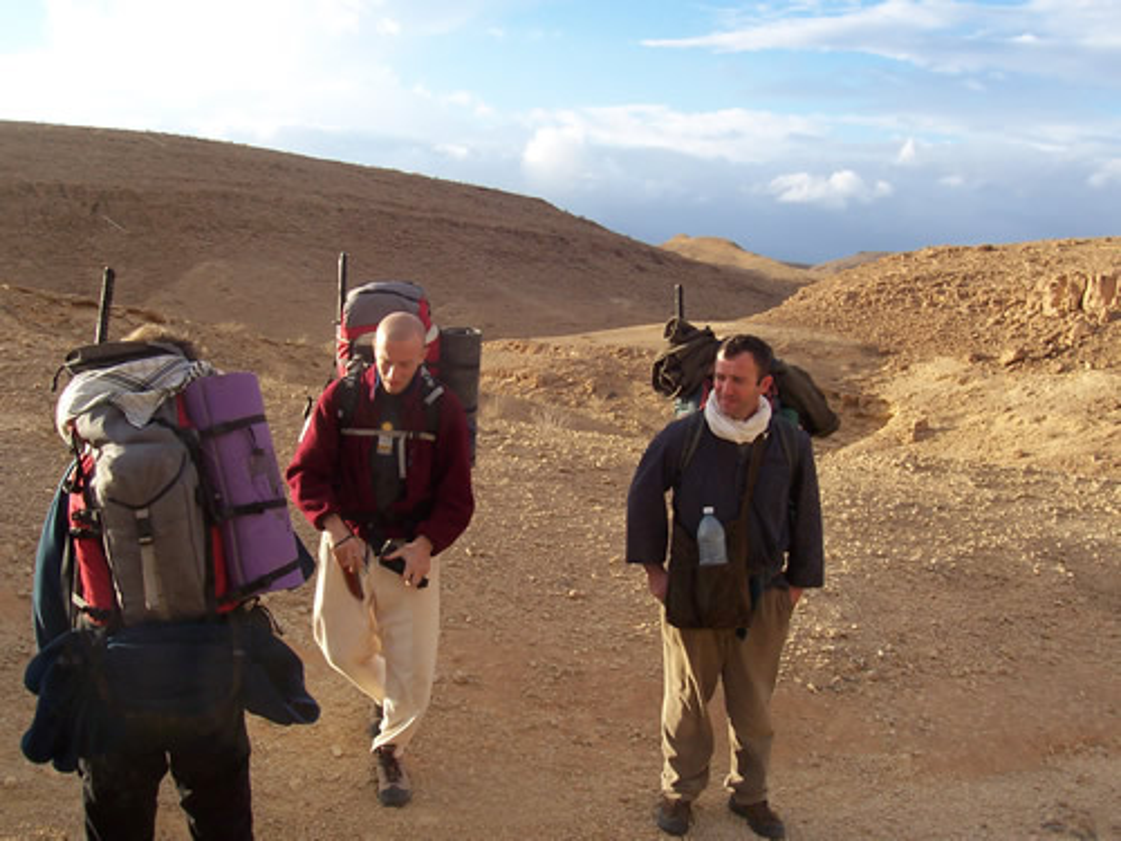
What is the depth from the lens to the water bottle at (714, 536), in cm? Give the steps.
Opposite edges: (708, 506), (713, 566)
True size across the view ≈ 20.3 cm
Size in pixels = √((713 − 708)² + (566 − 506)²) = 60 px
Focal length ≈ 1100 px
Distance from the camera = focal length × true size ÷ size in pixels = 1100 × 20.3 ÷ 60 = 372.2 cm
